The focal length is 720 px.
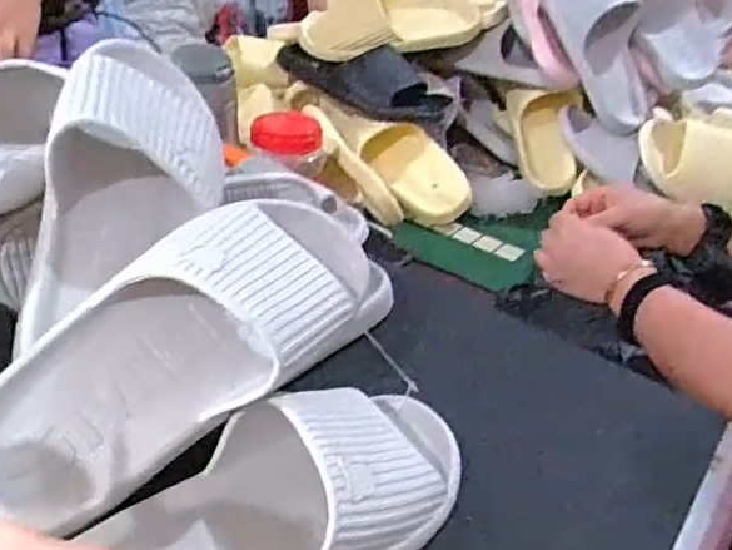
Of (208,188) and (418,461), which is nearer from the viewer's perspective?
(418,461)

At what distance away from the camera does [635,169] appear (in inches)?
42.33

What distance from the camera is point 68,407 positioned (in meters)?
0.365

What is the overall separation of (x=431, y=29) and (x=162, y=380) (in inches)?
36.49

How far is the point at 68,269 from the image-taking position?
16.34 inches

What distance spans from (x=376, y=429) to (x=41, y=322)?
19.6 centimetres

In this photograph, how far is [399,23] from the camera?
118.0cm

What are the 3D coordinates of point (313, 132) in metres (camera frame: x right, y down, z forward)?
(-0.066, -0.175, 0.899)

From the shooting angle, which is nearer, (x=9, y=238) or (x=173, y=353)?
(x=173, y=353)

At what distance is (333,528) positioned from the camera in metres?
0.336

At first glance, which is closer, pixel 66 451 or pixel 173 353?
pixel 66 451

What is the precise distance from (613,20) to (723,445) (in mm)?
756

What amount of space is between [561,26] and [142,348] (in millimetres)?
922

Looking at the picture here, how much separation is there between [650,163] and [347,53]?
18.58 inches

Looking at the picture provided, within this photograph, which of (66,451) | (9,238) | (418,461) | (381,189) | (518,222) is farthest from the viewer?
(518,222)

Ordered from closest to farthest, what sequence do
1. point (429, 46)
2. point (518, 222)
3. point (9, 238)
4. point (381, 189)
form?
point (9, 238)
point (381, 189)
point (518, 222)
point (429, 46)

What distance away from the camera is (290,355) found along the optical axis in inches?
14.46

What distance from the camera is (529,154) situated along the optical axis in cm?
119.4

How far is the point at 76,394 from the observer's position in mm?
369

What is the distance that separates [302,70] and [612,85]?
0.474 m

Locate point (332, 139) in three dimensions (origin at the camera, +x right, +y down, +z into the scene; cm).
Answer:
(-4.6, -18.0, 97.8)

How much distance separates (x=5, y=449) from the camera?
34.5 centimetres

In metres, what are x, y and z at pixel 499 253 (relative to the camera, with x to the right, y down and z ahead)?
(0.178, -0.027, 0.964)
